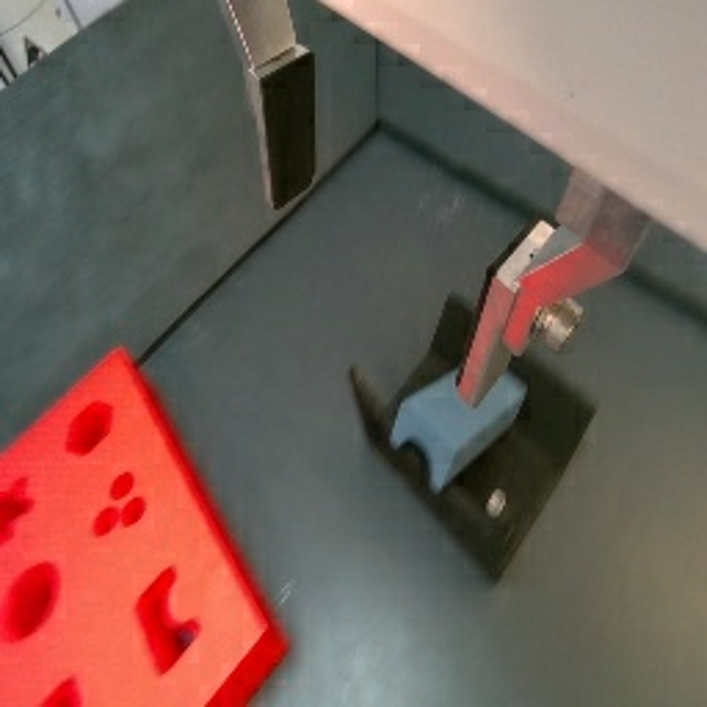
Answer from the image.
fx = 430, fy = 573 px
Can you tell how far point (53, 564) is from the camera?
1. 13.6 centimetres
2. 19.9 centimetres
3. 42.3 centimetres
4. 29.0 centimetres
4
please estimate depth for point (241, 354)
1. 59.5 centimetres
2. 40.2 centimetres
2
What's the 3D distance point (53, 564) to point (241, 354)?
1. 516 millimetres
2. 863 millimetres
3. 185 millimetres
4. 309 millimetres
3
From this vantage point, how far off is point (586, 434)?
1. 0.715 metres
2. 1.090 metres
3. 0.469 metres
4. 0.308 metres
4
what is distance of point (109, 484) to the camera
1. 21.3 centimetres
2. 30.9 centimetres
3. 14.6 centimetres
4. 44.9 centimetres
2
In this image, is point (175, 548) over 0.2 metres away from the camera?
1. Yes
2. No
1
